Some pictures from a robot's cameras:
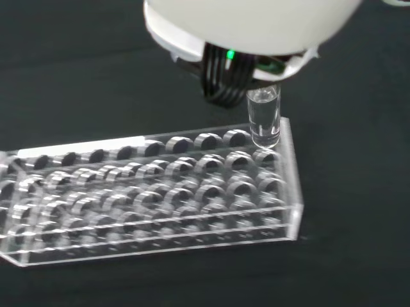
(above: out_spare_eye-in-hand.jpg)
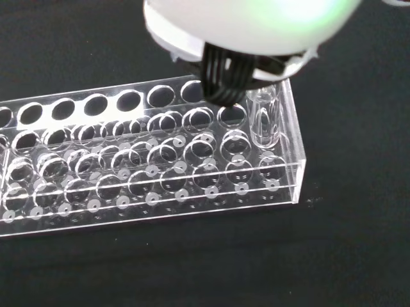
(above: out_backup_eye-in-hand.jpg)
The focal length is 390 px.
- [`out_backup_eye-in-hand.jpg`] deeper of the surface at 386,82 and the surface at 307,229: The surface at 386,82
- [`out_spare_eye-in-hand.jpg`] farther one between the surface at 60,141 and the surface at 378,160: The surface at 60,141
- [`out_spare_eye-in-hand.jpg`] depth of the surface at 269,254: 0.34 m
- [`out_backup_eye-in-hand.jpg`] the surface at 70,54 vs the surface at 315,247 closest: The surface at 315,247
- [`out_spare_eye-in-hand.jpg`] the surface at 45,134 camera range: 0.44 m
